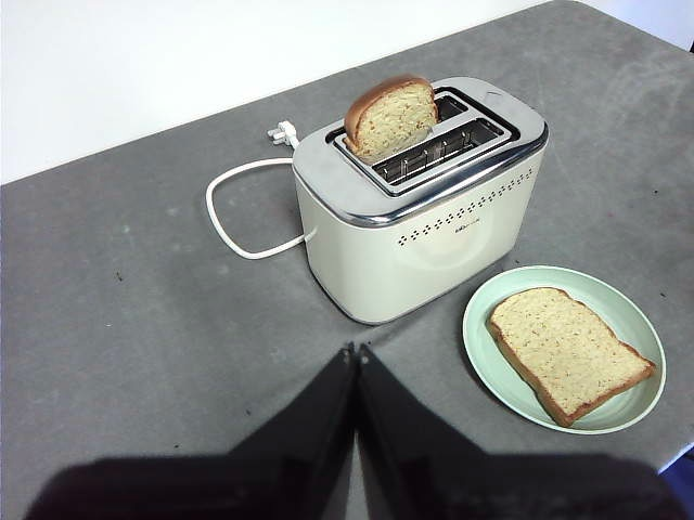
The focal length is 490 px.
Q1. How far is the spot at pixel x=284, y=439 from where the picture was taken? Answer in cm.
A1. Its depth is about 8.3 cm.

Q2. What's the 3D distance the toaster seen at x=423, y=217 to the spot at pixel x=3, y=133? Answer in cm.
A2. I'd say 63.7 cm.

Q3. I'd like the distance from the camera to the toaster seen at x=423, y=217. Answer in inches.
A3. Close to 17.2 in.

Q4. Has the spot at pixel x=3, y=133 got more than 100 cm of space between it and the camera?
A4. no

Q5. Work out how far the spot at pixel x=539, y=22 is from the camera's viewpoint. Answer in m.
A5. Approximately 1.029 m.

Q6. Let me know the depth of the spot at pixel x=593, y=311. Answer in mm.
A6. 552 mm or so.

